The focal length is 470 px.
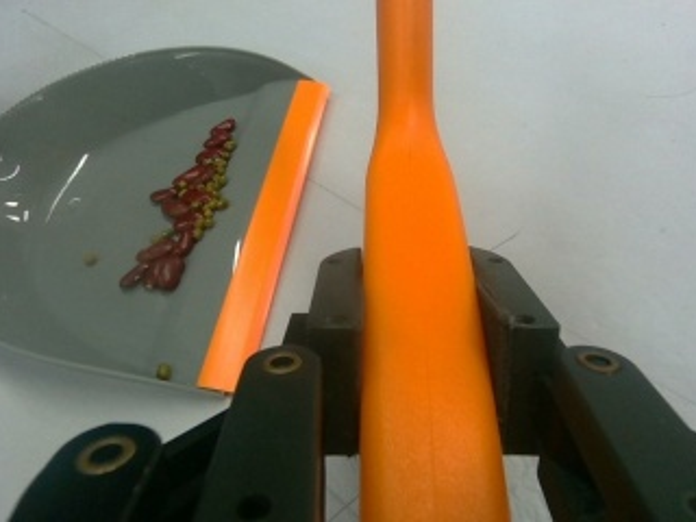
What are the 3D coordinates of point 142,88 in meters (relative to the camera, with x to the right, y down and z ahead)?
(-0.120, -0.101, 0.281)

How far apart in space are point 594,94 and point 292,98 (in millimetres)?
155

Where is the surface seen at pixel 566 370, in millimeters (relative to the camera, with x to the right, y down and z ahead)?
(32, 16, 68)

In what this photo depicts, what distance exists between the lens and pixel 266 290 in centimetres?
19.0

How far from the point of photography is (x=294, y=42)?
30.7cm

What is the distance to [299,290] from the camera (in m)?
0.192

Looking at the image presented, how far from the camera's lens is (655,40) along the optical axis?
0.250 meters

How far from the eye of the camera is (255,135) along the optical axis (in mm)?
245

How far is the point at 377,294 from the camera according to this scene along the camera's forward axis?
9.0 cm

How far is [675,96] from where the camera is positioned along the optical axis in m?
0.221

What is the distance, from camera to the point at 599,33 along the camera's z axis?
0.262 m

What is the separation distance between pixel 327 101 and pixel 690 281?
0.191 meters

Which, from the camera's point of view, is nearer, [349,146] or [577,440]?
[577,440]

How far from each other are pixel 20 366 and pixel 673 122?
302 mm

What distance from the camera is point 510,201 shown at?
20.0 centimetres

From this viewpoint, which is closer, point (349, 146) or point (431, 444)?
point (431, 444)

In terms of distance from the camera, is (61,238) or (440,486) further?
(61,238)

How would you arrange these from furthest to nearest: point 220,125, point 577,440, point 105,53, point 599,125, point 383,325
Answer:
point 105,53 > point 220,125 > point 599,125 > point 383,325 > point 577,440

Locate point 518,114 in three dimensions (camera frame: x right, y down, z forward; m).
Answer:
(0.085, -0.073, 0.232)

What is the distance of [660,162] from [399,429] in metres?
0.193

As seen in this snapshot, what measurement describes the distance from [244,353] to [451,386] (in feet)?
0.373

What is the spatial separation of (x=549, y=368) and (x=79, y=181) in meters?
0.262

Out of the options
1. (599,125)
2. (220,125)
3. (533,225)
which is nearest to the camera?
(533,225)
